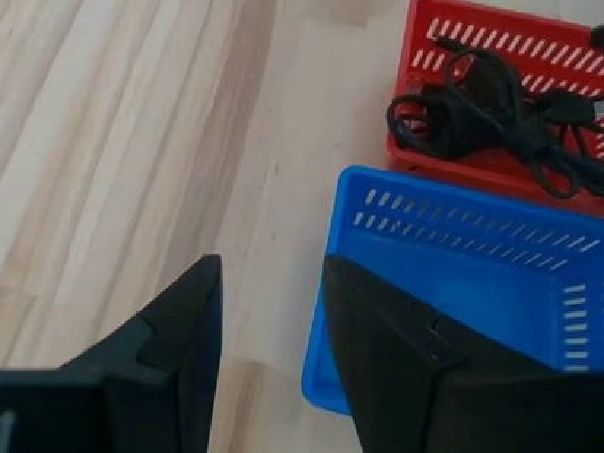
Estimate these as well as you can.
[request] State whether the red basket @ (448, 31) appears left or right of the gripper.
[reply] Confirmed: right.
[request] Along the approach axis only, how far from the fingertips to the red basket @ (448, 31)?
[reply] 20.9 centimetres from the fingertips.
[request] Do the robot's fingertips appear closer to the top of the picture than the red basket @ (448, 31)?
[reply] No.
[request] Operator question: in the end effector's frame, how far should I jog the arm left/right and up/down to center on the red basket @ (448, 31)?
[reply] Go 12.1 centimetres right and 5.3 centimetres up.
